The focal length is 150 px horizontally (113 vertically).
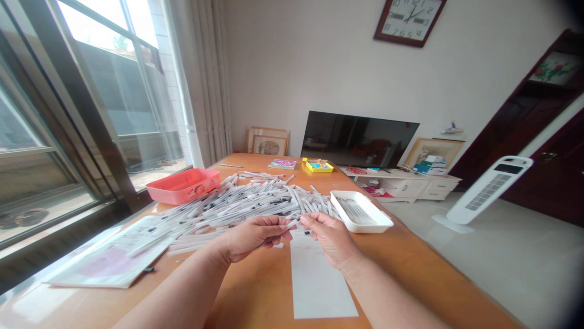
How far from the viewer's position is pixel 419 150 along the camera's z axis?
2.241 meters

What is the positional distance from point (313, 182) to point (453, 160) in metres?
2.897

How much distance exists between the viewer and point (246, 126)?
172.4 cm

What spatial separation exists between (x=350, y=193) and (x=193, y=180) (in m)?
0.652

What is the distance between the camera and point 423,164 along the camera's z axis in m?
2.150

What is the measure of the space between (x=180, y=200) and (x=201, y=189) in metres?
0.075

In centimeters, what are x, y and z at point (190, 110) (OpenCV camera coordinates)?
(-67.1, -50.4, 95.0)

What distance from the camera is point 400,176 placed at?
6.323 feet

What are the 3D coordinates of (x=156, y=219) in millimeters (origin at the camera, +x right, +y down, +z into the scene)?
(-373, 185, 397)

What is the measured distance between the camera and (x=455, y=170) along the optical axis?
2.327 m

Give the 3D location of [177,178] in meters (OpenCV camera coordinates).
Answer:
(-0.451, 0.049, 0.570)

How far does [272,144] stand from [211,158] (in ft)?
2.615

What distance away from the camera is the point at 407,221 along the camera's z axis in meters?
1.767

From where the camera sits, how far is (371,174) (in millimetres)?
1860

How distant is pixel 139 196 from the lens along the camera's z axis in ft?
2.882

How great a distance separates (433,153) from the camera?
234.6 cm
